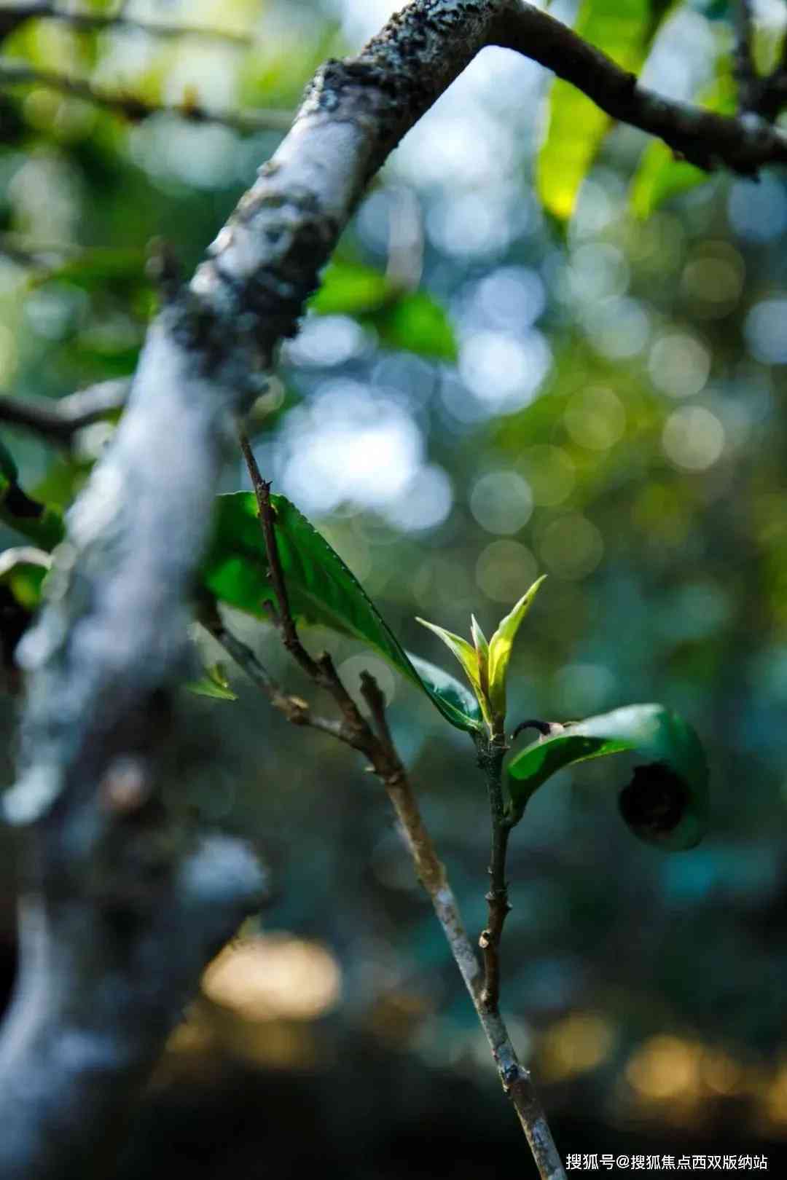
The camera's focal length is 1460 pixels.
Let's figure out how wide the green sprout at pixel column 489, row 658 is. Use a full sentence. Answer: The real width of the green sprout at pixel column 489, row 658 is roughly 2.0 centimetres.
will need to grip the dark spot on leaf at pixel column 654, row 800, how wide is it
Use a full sentence. Answer: A grasp on the dark spot on leaf at pixel column 654, row 800 requires a jaw opening of about 1.3 centimetres.
Report the longest visible dimension of the green sprout at pixel column 489, row 658. Use a full sentence. Answer: The estimate for the length of the green sprout at pixel column 489, row 658 is 3.5 centimetres.
Roughly how long would you say the thin twig at pixel column 497, row 873 is? Use a full sentence. Answer: Physically, the thin twig at pixel column 497, row 873 is about 5.0 centimetres in length.
